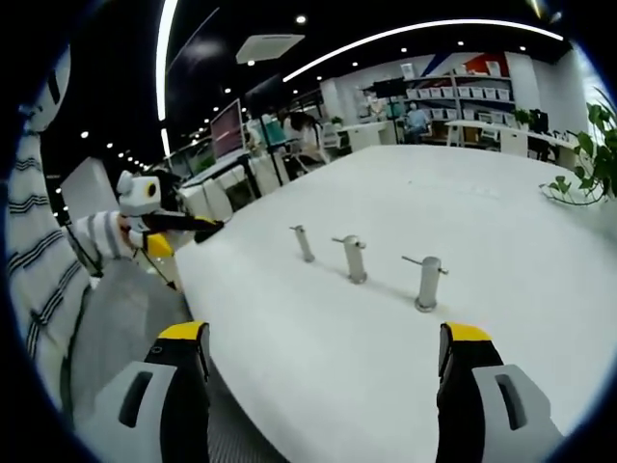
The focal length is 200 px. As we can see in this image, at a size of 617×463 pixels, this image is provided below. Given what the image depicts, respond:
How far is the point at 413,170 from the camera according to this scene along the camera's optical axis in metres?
0.600

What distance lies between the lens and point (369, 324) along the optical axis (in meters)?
0.207

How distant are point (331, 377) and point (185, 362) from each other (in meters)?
0.149

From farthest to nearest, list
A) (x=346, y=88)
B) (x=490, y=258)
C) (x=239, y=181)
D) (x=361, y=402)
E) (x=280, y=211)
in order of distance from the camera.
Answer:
(x=346, y=88)
(x=239, y=181)
(x=280, y=211)
(x=490, y=258)
(x=361, y=402)

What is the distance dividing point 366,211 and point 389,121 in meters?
3.775

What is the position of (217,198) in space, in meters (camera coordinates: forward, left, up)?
(1.915, 1.045, 0.387)

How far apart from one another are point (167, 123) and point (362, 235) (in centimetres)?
581.6

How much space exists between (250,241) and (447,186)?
1.676 ft

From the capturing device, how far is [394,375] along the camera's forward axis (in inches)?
5.81

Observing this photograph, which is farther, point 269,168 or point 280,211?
point 269,168

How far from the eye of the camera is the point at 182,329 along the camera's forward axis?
0.275 feet

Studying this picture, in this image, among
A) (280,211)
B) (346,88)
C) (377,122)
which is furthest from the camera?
(346,88)

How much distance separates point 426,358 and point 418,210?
30.3cm

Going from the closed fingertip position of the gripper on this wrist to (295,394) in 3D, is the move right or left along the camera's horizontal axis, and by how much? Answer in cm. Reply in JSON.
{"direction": "left", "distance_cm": 2.6}

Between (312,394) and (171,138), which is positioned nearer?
(312,394)

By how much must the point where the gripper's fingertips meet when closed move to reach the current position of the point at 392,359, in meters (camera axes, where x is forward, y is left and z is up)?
(0.037, -0.068, -0.058)

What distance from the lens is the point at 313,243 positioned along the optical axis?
0.378 metres

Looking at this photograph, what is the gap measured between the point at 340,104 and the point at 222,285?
6.114 meters

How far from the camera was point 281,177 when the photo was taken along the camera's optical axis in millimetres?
2323

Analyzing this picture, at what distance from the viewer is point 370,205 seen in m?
0.449

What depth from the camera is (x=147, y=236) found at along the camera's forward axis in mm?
209

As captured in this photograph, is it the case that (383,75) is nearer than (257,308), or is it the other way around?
(257,308)

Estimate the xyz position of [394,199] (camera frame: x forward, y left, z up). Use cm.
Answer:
(45.0, -17.8, 8.5)

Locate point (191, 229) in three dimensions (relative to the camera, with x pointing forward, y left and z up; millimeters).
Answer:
(330, 237, 12)

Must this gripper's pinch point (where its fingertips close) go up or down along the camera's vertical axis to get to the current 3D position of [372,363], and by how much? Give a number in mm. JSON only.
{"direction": "down", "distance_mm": 62}

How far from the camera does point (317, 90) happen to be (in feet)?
16.696

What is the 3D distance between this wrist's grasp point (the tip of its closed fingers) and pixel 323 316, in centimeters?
11.4
